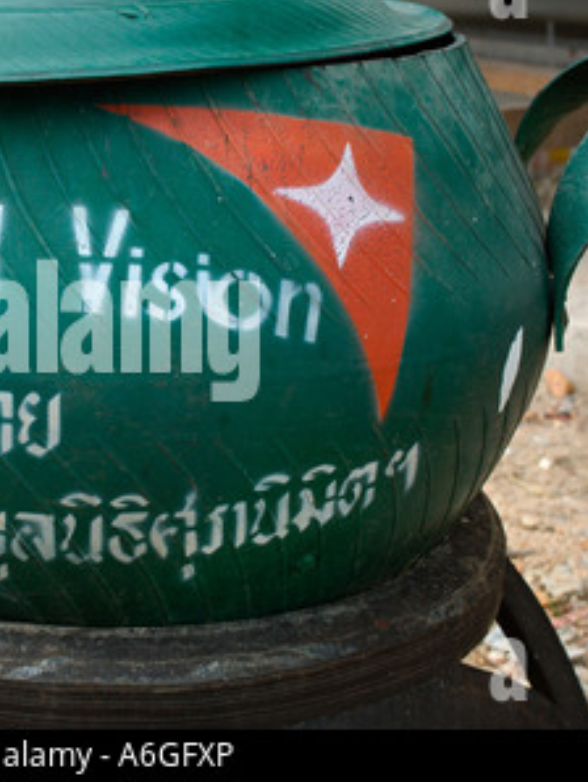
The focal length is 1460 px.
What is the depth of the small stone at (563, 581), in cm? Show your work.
Endpoints: (539, 581), (581, 581)
Real size ≈ 7.4 cm
Size in the image = 581 − 539 = 42 px
Distance = focal length × real size / size in the image = 1460 × 7.4 / 42 = 257.2 cm
